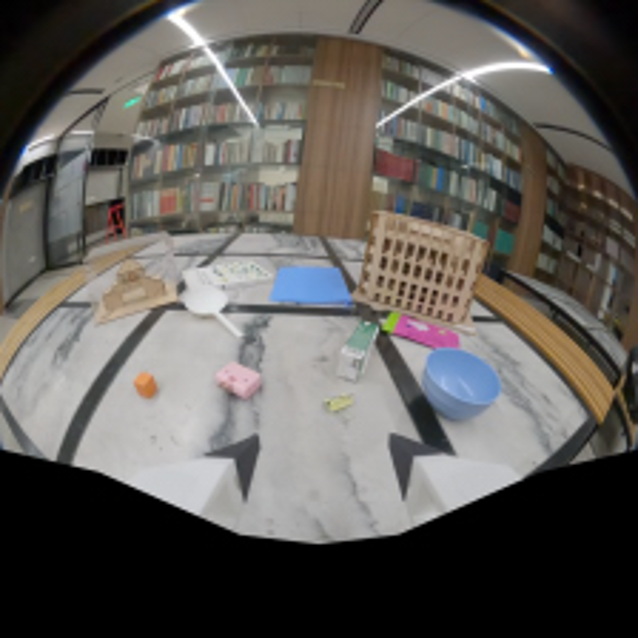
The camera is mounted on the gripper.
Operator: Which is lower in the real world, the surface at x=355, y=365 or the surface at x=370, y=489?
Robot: surface at x=370, y=489
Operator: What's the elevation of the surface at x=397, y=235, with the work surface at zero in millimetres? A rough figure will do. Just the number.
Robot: 212
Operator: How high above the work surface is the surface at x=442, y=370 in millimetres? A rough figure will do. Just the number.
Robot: 33
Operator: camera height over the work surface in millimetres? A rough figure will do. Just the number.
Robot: 287
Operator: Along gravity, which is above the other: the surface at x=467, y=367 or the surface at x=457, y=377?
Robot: surface at x=467, y=367
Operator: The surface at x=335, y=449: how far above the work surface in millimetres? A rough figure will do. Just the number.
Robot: 0
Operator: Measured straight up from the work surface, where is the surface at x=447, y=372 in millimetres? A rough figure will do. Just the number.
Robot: 28
